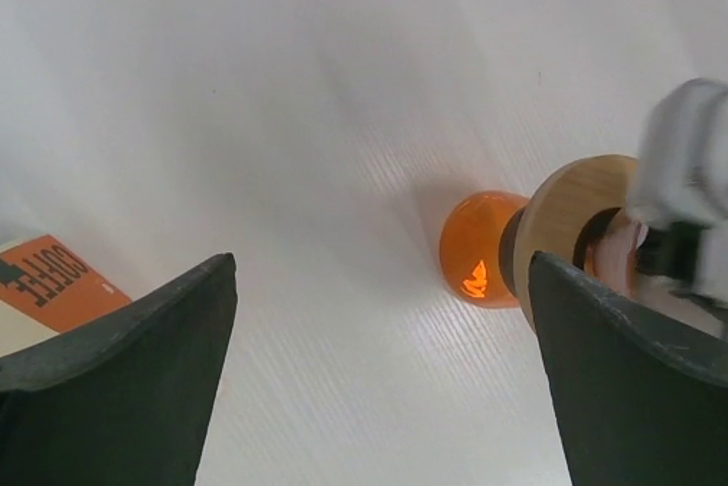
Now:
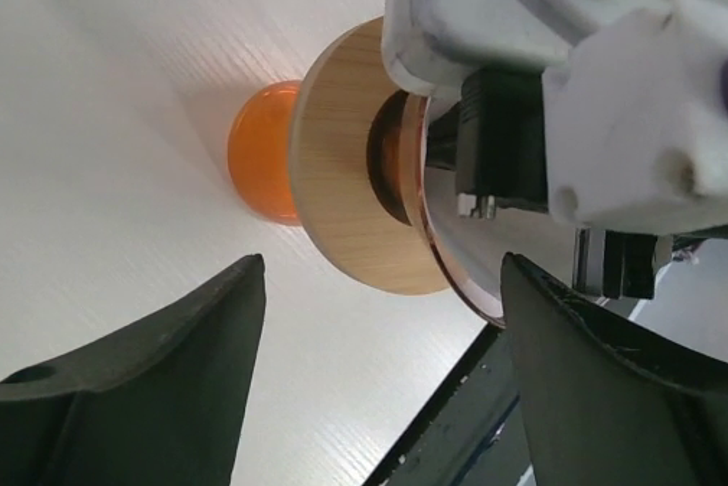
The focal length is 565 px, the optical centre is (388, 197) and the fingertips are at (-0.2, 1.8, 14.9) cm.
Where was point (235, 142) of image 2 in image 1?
[448, 230]
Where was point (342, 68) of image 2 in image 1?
[567, 186]
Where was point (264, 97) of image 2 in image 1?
[477, 199]
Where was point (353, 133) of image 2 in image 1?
[568, 233]
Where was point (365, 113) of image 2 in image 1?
[579, 220]
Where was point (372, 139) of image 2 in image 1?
[580, 239]
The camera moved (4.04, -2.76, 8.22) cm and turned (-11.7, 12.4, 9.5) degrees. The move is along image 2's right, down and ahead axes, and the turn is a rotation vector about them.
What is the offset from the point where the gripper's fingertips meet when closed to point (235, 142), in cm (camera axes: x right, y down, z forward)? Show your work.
In image 1: (448, 230)
Lens distortion: small
With the camera's turn undone = (448, 230) rotated by (11.7, -12.4, -9.5) degrees = (320, 114)
Disparity in x = 320 − 235 = 85 px
Pixels from centre = 320 − 388 = -68 px
Depth = (focal length × move right − pixels from centre × move ahead) / disparity = (565 × 4.04 − (-68) × 8.22) / 85 = (2282.6 − (-558.96)) / 85 = 2841.56 / 85 = 33.4 cm
Right of the camera = (x − centre x) × depth / focal length = (235 − 388) × 33.4 / 565 = -9.0 cm
Down from the camera = (y − centre y) × depth / focal length = (142 − 197) × 33.4 / 565 = -3.3 cm
Offset = (right, down, depth) − fingertips = (-9.0, -3.3, 33.4) − (-0.2, 1.8, 14.9) = (-8.8, -5.1, 18.5) cm
Between the fingers? no
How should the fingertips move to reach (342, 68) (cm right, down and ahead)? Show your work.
In image 1: (567, 186)
Lens distortion: small
With the camera's turn undone = (567, 186) rotated by (11.7, -12.4, -9.5) degrees = (429, 52)
Disparity in x = 429 − 342 = 87 px
Pixels from centre = 429 − 388 = 41 px
Depth = (focal length × move right − pixels from centre × move ahead) / disparity = (565 × 4.04 − 41 × 8.22) / 87 = (2282.6 − 337.02) / 87 = 1945.58 / 87 = 22.4 cm
Right of the camera = (x − centre x) × depth / focal length = (342 − 388) × 22.4 / 565 = -1.8 cm
Down from the camera = (y − centre y) × depth / focal length = (68 − 197) × 22.4 / 565 = -5.1 cm
Offset = (right, down, depth) − fingertips = (-1.8, -5.1, 22.4) − (-0.2, 1.8, 14.9) = (-1.6, -6.9, 7.5) cm
Between the fingers? no
